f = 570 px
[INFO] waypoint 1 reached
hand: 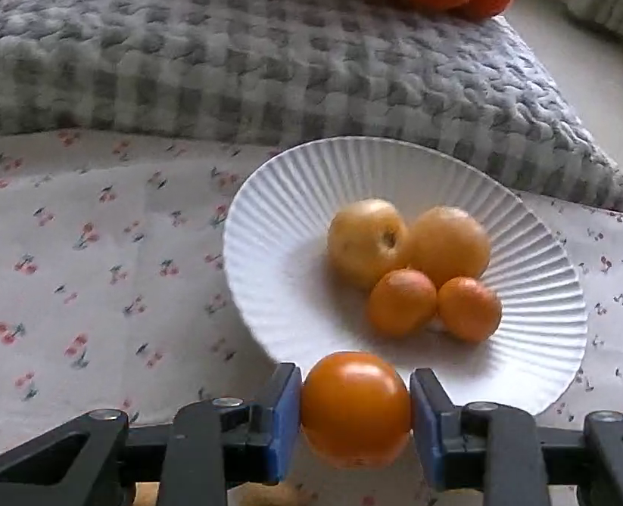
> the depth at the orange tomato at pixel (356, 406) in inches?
That's 5.4 inches.
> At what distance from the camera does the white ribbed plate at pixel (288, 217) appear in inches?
Close to 12.9 inches.
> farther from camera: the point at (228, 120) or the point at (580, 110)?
The point at (580, 110) is the farther one.
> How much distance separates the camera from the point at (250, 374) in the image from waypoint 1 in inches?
The depth is 11.3 inches.
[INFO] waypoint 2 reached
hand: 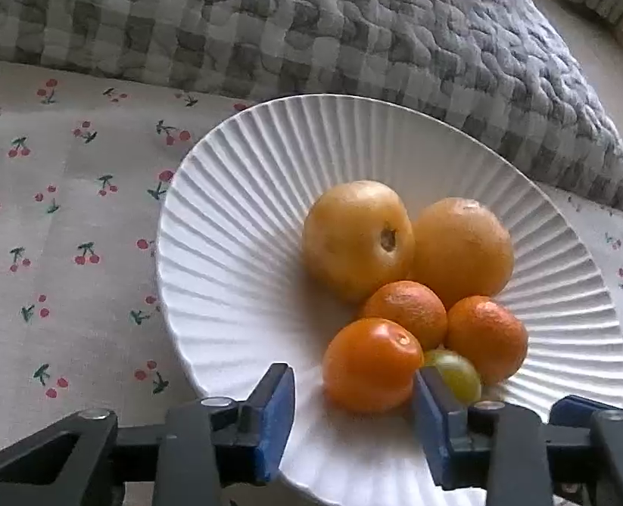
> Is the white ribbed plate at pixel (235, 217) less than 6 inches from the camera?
no
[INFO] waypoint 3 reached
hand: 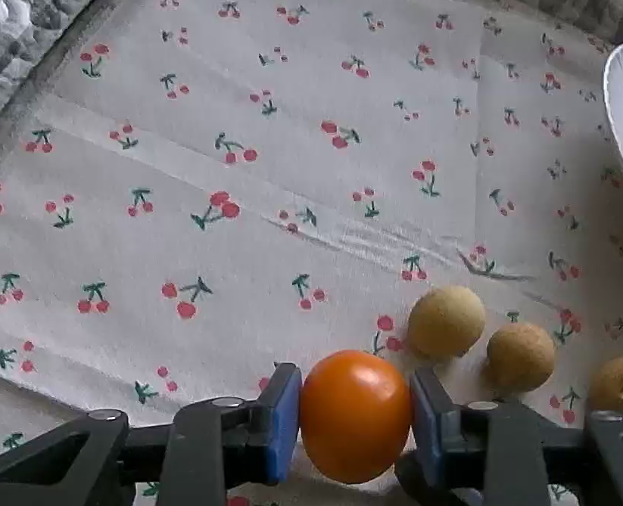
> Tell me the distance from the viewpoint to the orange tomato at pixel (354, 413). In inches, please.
Roughly 5.3 inches from the viewpoint.
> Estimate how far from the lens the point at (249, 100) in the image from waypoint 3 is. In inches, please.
That's 9.3 inches.
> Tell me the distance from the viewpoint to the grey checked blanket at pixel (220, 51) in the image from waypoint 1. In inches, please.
Maybe 15.1 inches.
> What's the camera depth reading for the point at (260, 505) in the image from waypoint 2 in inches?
Approximately 7.5 inches.
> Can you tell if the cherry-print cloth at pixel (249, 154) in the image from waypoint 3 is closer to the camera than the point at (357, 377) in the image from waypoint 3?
no
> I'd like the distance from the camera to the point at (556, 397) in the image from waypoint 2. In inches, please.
Looks like 8.8 inches.
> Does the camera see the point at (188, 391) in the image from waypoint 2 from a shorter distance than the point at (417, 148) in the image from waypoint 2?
yes
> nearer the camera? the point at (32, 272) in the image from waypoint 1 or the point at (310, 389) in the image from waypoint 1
Pretty sure it's the point at (310, 389) in the image from waypoint 1.
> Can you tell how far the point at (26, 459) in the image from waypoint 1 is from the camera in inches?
The point at (26, 459) in the image from waypoint 1 sits about 3.1 inches away.
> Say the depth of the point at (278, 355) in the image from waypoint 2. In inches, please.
It's about 8.2 inches away.
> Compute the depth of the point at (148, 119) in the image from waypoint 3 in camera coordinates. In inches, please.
It's about 8.6 inches away.
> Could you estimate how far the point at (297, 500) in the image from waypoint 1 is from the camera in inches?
The camera is 9.1 inches from the point at (297, 500) in the image from waypoint 1.
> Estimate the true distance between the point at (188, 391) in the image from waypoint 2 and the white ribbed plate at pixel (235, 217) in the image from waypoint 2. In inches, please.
Roughly 2.8 inches in a straight line.
